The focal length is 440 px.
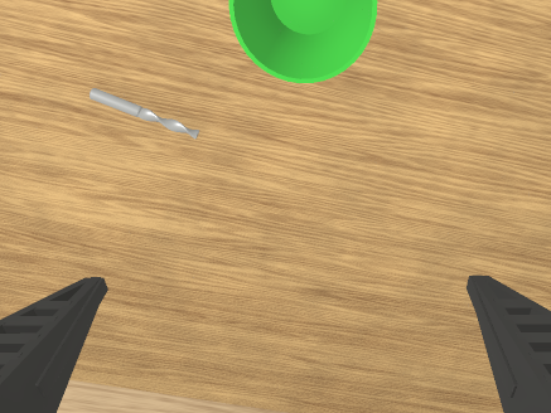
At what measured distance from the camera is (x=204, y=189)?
1.450ft

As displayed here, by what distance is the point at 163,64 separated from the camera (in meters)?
0.377

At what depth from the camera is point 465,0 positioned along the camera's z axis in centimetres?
32.0

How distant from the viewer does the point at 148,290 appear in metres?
0.529

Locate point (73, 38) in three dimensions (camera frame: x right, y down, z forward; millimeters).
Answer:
(-164, -139, 375)

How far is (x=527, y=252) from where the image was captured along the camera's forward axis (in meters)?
0.439

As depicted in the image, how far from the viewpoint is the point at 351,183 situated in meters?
0.419

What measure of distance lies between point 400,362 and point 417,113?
1.112ft

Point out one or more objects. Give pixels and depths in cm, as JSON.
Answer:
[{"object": "cup", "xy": [303, 3], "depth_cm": 33.3}]

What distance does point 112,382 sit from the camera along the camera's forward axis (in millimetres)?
637

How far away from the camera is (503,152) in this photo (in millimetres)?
383

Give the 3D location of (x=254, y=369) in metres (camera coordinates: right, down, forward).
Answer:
(-0.027, 0.219, 0.592)
